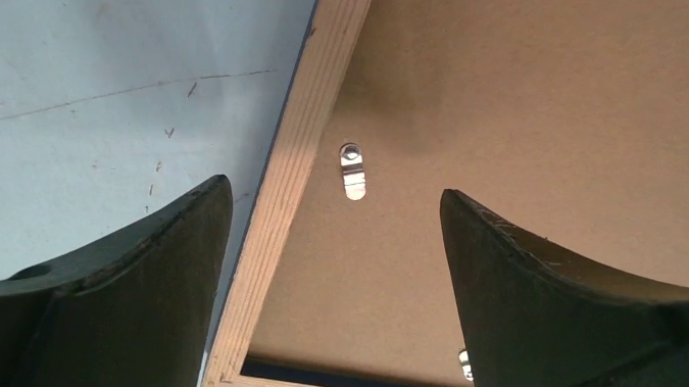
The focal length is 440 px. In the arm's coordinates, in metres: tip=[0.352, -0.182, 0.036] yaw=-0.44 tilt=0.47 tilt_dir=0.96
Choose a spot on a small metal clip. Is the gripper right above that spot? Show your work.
Small metal clip: pixel (349, 152)
Where the gripper would land: (328, 165)
Error right in the picture ≈ 0.008 m
Error up in the picture ≈ 0.006 m
Picture right, in the arm's axes = (cos(yaw), sin(yaw)) = (cos(-0.44), sin(-0.44)) = (0.905, -0.426)
Picture up, in the arm's axes = (-sin(yaw), cos(yaw)) = (0.426, 0.905)
Move = error right × picture right + error up × picture up = 0.008 × (0.905, -0.426) + 0.006 × (0.426, 0.905) = (0.010, 0.002) m
Target = tip + move = (0.352, -0.182) + (0.010, 0.002) = (0.362, -0.180) m
Length of the move = √(0.010² + 0.002²) = 0.010 m
Lined up (within 0.02 m)? 0.010 < 0.02, so yes
